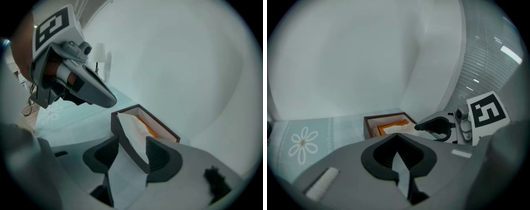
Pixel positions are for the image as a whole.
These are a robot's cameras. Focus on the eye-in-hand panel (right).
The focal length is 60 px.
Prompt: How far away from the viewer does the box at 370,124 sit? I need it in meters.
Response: 0.217 meters from the camera.

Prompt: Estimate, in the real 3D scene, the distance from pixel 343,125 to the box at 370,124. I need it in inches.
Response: The distance is about 5.6 inches.

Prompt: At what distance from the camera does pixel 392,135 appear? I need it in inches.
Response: It's roughly 3.7 inches from the lens.

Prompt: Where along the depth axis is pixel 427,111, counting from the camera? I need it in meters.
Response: 0.396 meters, roughly.

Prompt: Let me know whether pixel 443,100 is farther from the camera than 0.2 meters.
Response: Yes.

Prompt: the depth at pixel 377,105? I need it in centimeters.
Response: About 39.0 centimeters.

